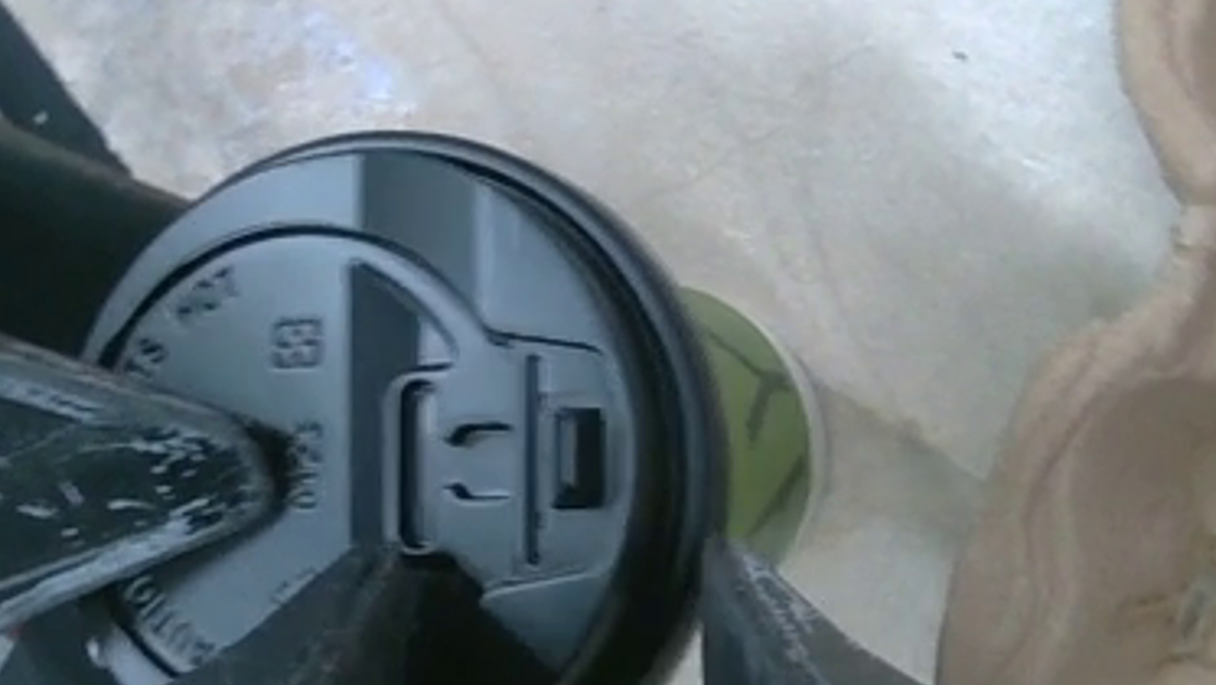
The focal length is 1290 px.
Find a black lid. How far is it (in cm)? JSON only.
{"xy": [464, 360], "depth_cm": 14.6}
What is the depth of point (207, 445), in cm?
14.7
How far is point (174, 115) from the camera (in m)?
0.342
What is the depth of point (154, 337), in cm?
16.1
